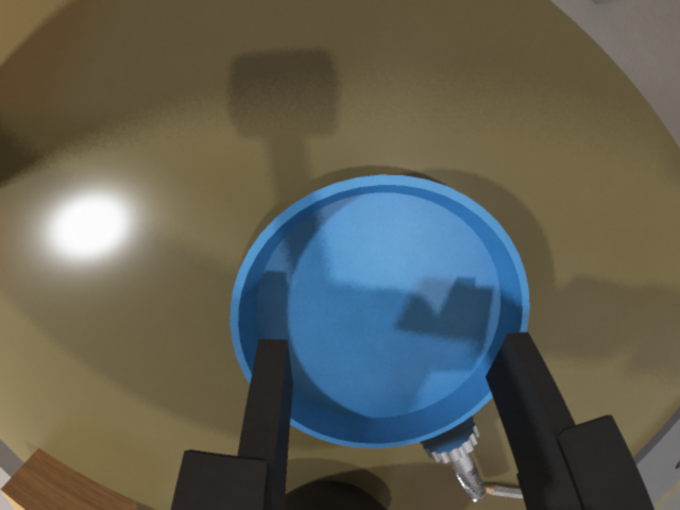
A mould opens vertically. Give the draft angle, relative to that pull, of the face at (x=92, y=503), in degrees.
0

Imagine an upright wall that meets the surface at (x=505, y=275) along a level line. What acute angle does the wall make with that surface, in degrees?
14

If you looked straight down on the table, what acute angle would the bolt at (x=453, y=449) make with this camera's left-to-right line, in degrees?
63

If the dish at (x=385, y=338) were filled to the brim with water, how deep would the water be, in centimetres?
1.5

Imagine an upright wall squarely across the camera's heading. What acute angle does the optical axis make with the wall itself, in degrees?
14

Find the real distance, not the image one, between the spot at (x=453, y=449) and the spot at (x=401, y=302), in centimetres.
7.4

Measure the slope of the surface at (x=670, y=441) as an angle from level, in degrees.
0

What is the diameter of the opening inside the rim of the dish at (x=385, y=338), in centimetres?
11.4

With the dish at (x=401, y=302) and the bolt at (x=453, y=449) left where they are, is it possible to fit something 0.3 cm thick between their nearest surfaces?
Yes

